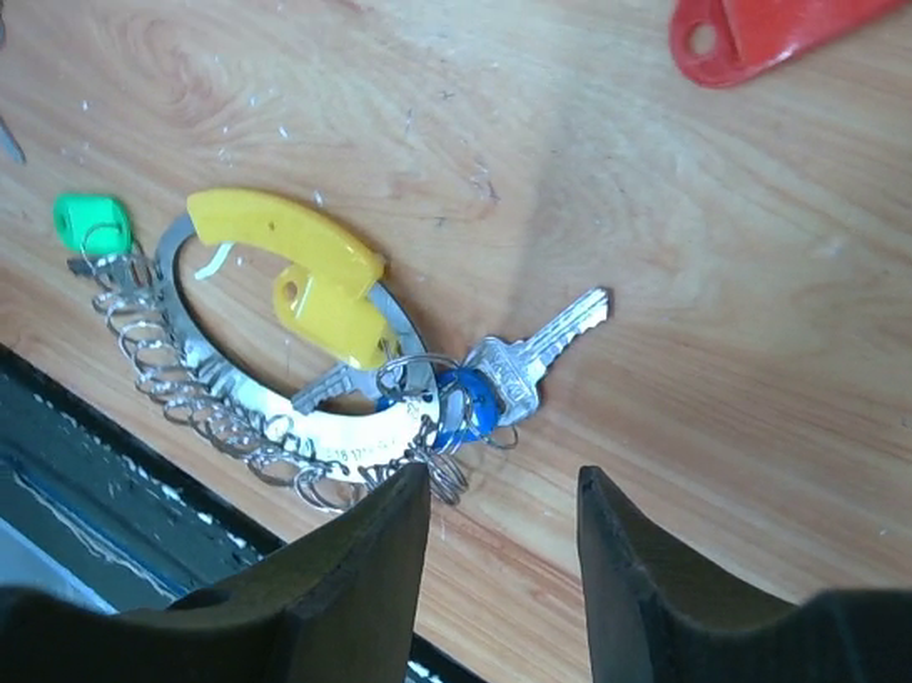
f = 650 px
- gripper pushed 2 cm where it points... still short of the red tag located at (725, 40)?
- Yes
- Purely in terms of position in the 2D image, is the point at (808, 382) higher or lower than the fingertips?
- Higher
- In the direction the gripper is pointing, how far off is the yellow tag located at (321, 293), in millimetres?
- 72 mm
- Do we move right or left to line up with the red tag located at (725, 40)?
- Right
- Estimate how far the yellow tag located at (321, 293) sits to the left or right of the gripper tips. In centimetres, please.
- 5.8 cm left
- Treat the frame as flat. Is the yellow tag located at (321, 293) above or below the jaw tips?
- Above
